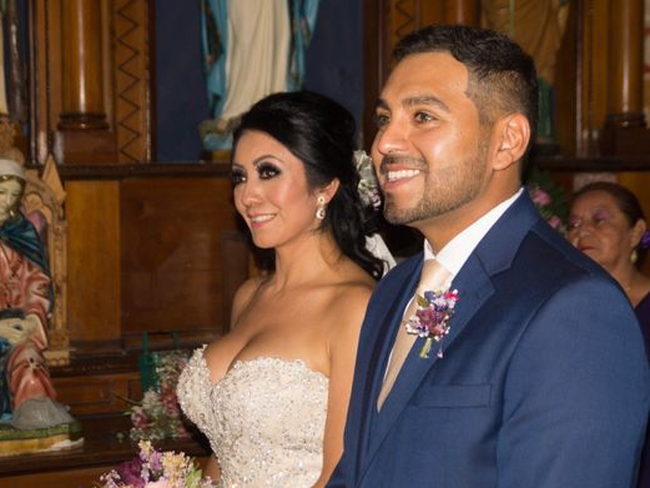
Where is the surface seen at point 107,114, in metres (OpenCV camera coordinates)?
(-1.10, -0.66, 6.06)

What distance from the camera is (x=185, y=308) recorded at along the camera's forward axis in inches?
242

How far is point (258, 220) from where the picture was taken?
11.0 feet

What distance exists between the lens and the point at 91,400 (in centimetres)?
560

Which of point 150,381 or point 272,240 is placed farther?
point 150,381

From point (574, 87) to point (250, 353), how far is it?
13.6 feet

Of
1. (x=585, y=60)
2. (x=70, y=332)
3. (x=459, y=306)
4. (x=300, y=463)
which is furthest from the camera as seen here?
(x=585, y=60)

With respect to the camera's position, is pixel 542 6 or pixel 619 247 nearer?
pixel 619 247

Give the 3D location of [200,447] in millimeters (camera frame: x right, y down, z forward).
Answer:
(-498, 812, 4795)

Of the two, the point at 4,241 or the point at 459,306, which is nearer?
the point at 459,306

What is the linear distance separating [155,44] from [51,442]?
259 centimetres

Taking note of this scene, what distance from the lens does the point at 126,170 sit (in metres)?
5.92

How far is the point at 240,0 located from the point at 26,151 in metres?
1.38

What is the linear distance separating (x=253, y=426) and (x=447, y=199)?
140 centimetres

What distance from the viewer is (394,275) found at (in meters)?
2.47

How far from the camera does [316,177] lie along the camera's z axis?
11.1 feet

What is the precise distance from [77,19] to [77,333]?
1.54m

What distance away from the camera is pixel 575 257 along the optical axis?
1.96m

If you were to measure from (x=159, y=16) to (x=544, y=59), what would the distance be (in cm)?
217

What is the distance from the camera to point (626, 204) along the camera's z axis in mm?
4149

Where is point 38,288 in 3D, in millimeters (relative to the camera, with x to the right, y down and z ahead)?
(-1171, 183, 4912)

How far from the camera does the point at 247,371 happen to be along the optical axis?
10.6 feet

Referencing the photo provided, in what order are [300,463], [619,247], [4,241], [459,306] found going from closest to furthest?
[459,306] → [300,463] → [619,247] → [4,241]
